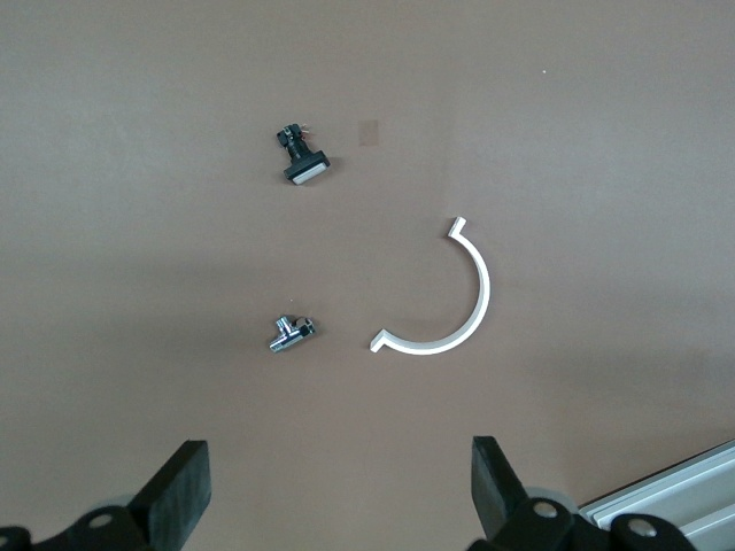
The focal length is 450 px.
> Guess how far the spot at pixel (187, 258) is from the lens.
About 55.6 centimetres
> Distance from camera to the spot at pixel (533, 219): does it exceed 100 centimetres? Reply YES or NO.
NO
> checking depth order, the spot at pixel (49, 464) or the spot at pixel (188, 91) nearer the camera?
The spot at pixel (188, 91)
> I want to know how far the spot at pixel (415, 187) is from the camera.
About 53.7 centimetres
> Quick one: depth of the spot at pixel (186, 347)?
About 57.4 centimetres
